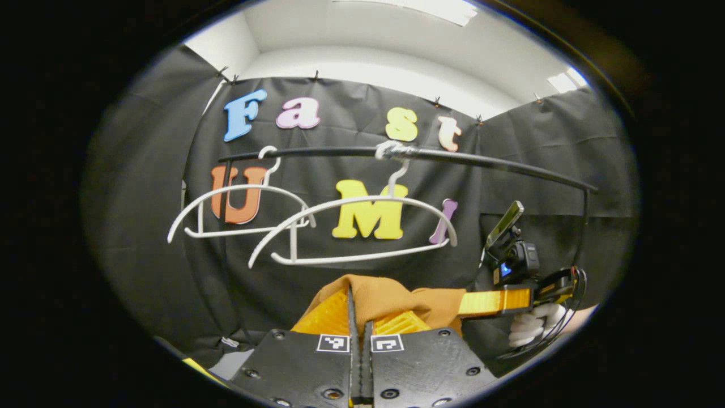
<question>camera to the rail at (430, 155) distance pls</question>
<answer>23 cm, roughly.</answer>
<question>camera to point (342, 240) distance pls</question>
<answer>80 cm, roughly.</answer>
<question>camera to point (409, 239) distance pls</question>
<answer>89 cm, roughly.</answer>
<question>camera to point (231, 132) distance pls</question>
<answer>62 cm, roughly.</answer>
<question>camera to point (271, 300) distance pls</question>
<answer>73 cm, roughly.</answer>
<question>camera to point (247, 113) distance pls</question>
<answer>63 cm, roughly.</answer>
